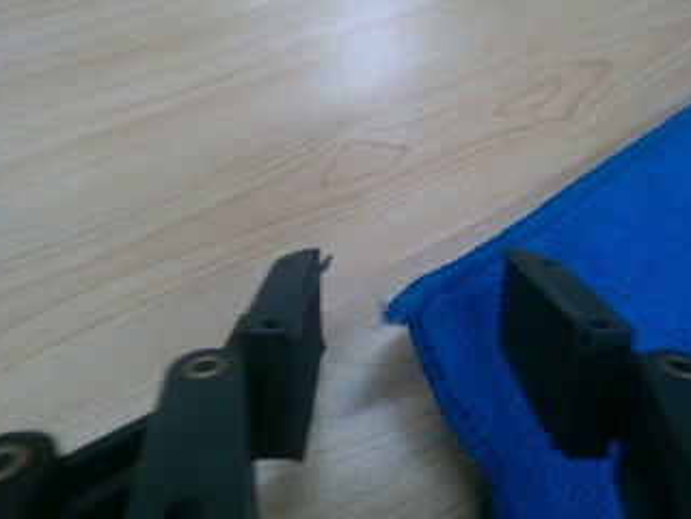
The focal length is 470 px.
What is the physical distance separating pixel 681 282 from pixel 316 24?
0.510ft

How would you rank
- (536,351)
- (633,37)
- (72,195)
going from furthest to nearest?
(633,37), (72,195), (536,351)

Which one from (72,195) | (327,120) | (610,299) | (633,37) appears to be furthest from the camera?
(633,37)

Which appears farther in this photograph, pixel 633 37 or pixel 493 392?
pixel 633 37

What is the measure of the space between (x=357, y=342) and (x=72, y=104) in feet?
0.404

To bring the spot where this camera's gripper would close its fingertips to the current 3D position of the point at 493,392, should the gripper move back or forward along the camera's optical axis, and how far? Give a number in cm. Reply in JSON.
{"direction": "back", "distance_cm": 1.7}

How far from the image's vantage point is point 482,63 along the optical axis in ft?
0.588

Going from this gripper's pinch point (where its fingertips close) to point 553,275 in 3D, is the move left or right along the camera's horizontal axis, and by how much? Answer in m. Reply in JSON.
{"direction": "right", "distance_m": 0.024}

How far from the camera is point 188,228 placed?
136mm

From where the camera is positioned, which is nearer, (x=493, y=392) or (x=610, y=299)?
(x=493, y=392)

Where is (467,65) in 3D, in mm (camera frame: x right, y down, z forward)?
(47, -74, 178)

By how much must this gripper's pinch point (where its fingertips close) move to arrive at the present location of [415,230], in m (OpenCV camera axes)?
(0.007, -0.016, 0.026)

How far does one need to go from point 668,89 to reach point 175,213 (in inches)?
7.42

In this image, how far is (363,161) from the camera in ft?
0.497

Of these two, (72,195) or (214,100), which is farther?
(214,100)

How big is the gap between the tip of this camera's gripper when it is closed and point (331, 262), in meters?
0.027

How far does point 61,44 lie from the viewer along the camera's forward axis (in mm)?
172

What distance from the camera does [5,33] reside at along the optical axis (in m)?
0.172

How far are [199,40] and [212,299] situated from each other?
108mm

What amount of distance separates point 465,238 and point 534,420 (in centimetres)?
6.0

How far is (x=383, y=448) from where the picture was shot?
10.9 cm

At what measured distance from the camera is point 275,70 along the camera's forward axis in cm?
17.1

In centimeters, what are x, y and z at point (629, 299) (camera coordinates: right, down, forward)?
(7.3, 1.0, 11.7)

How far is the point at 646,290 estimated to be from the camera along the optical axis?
119 mm

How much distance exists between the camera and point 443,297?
0.110 meters

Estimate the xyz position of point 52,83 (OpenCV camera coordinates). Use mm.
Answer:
(-99, -60, 162)

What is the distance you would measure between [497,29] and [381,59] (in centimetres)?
5.5
